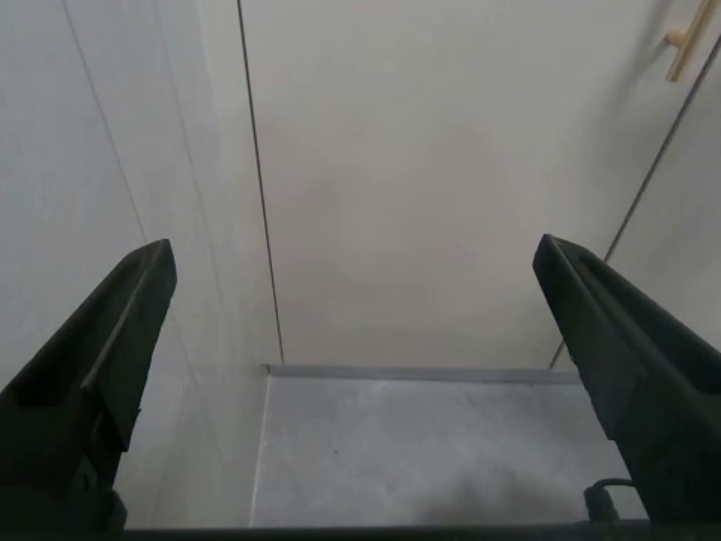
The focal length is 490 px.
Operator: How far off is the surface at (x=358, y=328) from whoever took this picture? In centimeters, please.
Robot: Close to 71.6 cm.
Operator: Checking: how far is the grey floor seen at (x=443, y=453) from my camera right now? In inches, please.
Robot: Estimated at 29.7 in.
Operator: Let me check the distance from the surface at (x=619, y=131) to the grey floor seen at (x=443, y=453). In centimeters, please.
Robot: That's roughly 50.2 cm.
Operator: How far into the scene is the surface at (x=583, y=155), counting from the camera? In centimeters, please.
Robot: Estimated at 54.1 cm.
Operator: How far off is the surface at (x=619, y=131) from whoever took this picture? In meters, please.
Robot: The surface at (x=619, y=131) sits about 0.523 m away.
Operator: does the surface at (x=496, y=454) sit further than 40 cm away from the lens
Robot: Yes.
